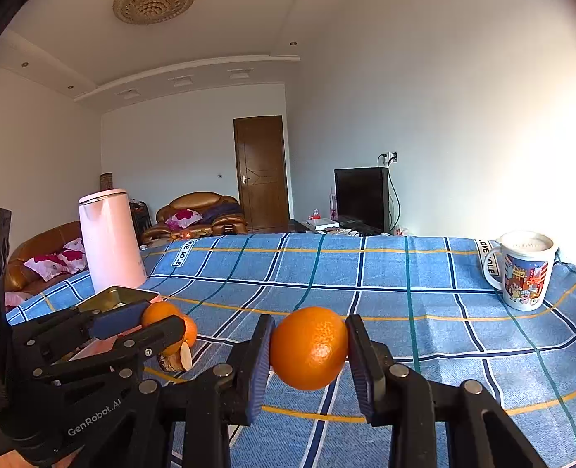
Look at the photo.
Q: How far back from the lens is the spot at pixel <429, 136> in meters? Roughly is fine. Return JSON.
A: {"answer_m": 1.3}
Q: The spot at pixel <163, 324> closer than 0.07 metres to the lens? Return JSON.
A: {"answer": false}
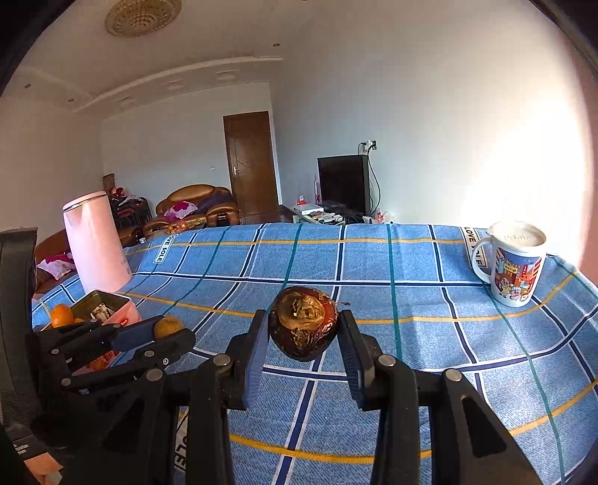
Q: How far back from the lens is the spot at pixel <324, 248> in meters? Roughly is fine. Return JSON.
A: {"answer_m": 0.4}
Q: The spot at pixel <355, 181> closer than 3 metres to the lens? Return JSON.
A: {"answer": true}
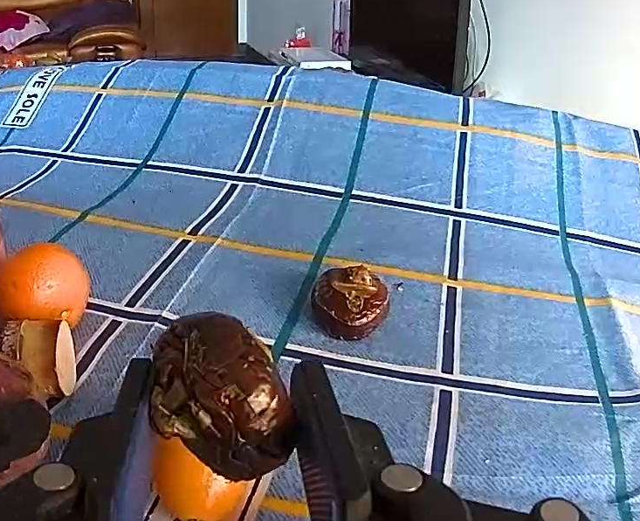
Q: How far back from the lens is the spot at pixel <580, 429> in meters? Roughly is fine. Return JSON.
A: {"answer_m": 0.2}
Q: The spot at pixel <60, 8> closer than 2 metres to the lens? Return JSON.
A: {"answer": false}
